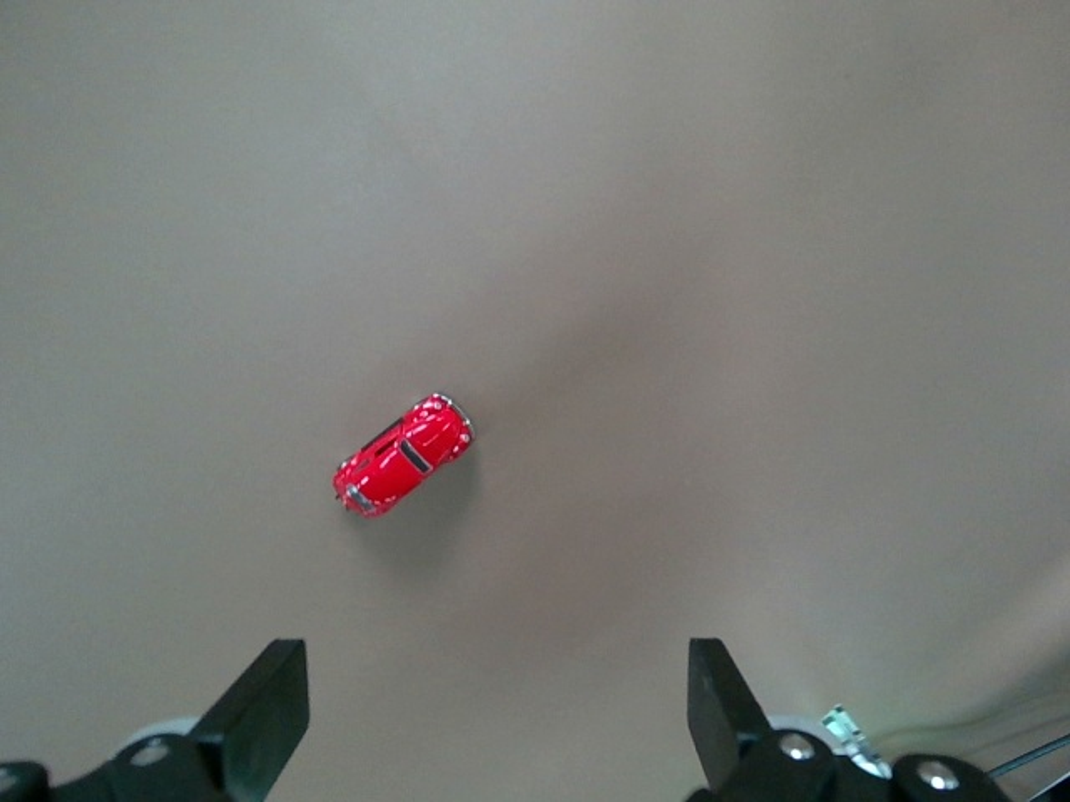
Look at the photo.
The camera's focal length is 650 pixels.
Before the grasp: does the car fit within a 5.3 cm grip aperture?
yes
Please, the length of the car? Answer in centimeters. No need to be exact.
It measures roughly 10 cm.
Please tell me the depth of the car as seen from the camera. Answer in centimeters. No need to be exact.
42 cm from the camera.
